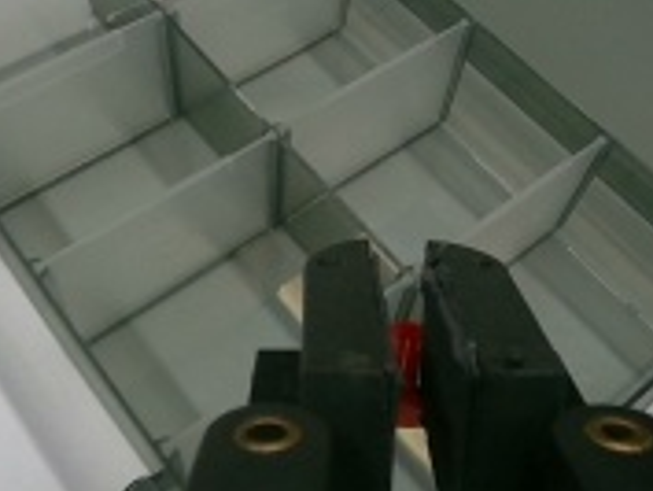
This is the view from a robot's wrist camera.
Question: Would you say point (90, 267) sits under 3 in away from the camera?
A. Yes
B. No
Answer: B

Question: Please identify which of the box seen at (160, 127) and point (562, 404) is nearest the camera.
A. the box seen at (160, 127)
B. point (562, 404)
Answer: B

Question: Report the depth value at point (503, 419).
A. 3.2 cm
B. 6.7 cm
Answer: B

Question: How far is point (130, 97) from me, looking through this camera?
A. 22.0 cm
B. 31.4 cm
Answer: A

